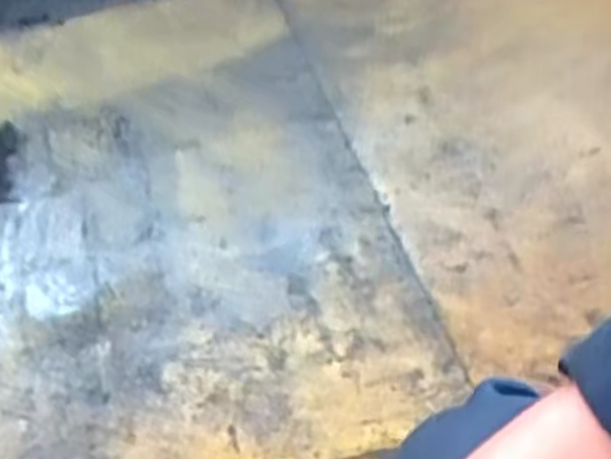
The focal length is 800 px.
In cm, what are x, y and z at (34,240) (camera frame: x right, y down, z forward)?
(-39.3, 1.6, 114.8)

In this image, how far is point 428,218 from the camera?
3.679 feet

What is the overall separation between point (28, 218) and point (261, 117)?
40.6 centimetres

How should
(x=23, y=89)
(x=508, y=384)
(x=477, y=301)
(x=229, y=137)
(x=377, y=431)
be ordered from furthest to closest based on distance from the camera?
(x=23, y=89), (x=229, y=137), (x=477, y=301), (x=377, y=431), (x=508, y=384)

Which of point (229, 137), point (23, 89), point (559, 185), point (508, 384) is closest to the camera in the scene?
point (508, 384)

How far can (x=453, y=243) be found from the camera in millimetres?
1077

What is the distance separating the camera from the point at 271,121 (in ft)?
4.28

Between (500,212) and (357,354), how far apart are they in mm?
298

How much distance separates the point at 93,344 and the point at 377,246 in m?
0.40

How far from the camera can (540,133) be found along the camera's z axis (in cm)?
115.9

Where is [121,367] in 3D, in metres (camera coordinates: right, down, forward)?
(-0.230, 0.172, 0.989)

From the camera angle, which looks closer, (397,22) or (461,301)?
(461,301)

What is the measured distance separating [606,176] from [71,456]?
0.77m

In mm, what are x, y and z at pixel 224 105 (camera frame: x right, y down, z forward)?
(-138, -211, 1376)

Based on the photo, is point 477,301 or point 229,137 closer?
point 477,301

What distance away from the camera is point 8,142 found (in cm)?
129.1

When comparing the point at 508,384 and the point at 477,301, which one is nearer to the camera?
the point at 508,384

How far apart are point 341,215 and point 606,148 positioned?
0.37m

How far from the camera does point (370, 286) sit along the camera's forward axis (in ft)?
3.38

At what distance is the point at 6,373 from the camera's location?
3.235 ft

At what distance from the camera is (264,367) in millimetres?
966

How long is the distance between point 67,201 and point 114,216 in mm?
90

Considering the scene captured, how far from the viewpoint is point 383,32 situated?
1539 millimetres
